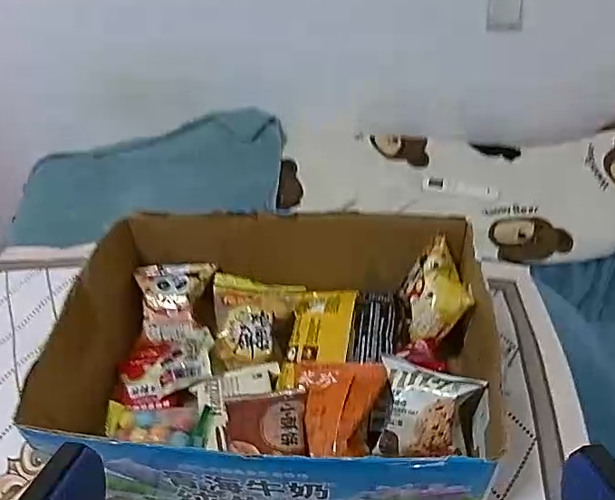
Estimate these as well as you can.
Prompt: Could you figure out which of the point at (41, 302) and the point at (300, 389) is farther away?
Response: The point at (41, 302).

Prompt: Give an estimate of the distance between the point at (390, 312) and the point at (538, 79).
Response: 90.9 centimetres.

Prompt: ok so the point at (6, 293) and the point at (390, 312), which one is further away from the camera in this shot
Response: The point at (6, 293).

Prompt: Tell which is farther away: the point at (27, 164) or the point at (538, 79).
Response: The point at (27, 164).

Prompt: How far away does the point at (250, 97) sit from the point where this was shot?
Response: 128.1 centimetres.

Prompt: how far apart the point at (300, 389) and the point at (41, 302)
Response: 33.9 centimetres.

